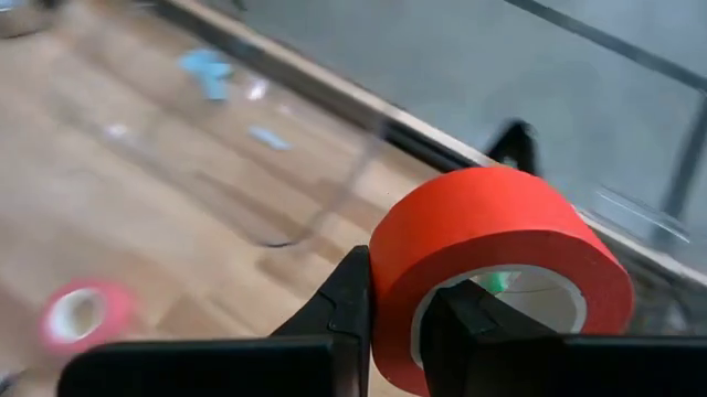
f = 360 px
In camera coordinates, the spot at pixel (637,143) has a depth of 1.393 metres.
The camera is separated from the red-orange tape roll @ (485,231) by 0.072 metres.
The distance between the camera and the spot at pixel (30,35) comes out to 0.431 metres.
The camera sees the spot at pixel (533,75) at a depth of 1.481 metres.
